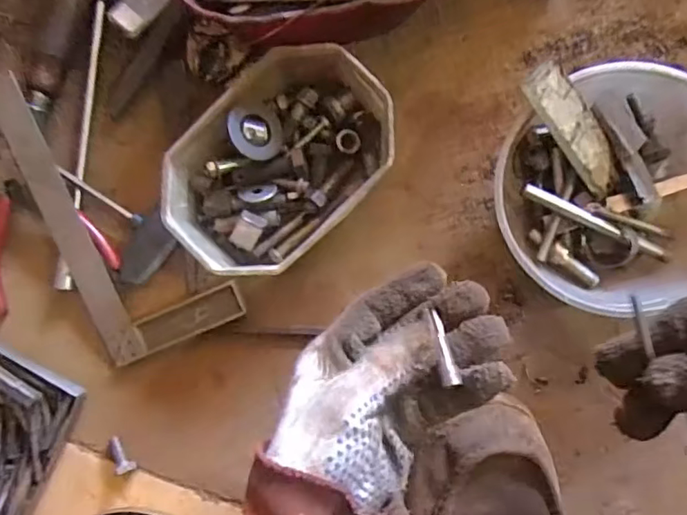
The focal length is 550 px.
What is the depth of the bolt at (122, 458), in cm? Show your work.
Opposite edges: (110, 439), (133, 471)
Physical size ≈ 3.3 cm
Size in pixels = √((133 − 110)² + (471 − 439)²) = 39 px
Distance from the camera = focal length × physical size / size in pixels = 550 × 3.3 / 39 = 46.5 cm
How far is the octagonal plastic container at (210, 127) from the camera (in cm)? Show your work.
Opposite edges: (186, 251), (369, 70)
Physical size ≈ 19.9 cm
Size in pixels = √((369 − 186)² + (251 − 70)²) = 257 px
Distance from the camera = focal length × physical size / size in pixels = 550 × 19.9 / 257 = 42.6 cm
